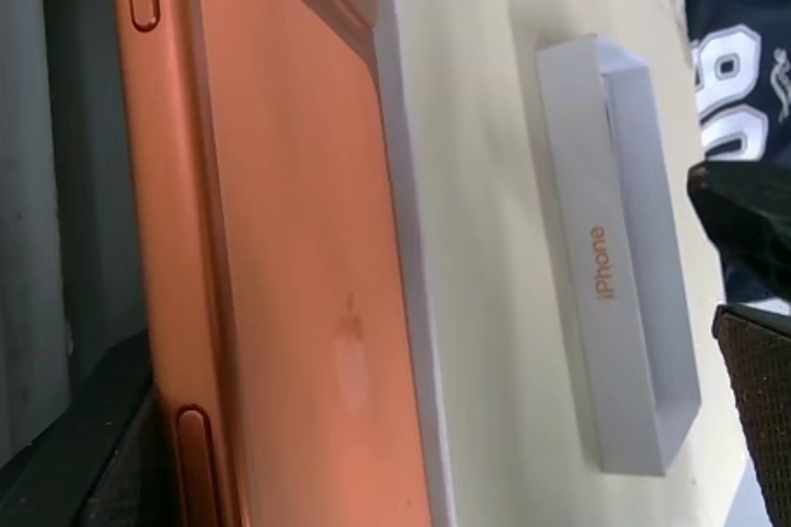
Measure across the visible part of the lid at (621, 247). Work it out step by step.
Actual size ≈ 18.7 cm
Opposite edges: (588, 37), (657, 475)
Apparent size = √((657 − 588)² + (475 − 37)²) = 443 px
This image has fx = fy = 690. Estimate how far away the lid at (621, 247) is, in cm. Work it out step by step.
Depth = focal length × actual size ÷ apparent size = 690 × 18.7 ÷ 443 = 29.1 cm
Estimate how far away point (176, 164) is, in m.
0.070
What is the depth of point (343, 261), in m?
0.109
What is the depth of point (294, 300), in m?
0.088
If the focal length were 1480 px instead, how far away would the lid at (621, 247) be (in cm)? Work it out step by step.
Depth = focal length × actual size ÷ apparent size = 1480 × 18.7 ÷ 443 = 62.5 cm
